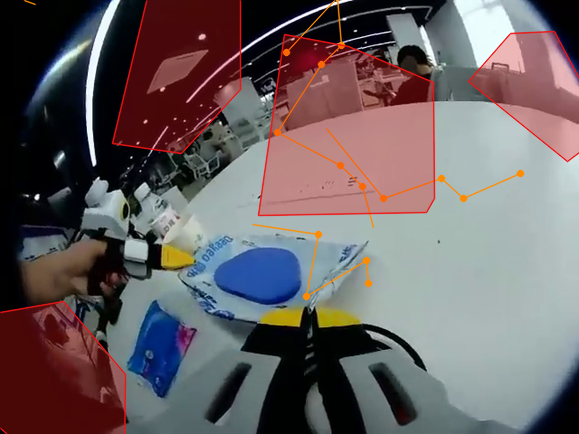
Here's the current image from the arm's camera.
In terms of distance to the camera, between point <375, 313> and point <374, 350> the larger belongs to point <375, 313>.
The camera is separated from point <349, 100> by 874 mm.
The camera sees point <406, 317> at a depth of 147 mm.
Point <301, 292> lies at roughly 160 mm from the camera.
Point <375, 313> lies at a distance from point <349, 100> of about 1041 mm.
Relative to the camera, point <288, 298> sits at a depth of 157 mm.
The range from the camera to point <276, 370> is 53 mm.
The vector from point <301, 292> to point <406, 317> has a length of 104 mm.
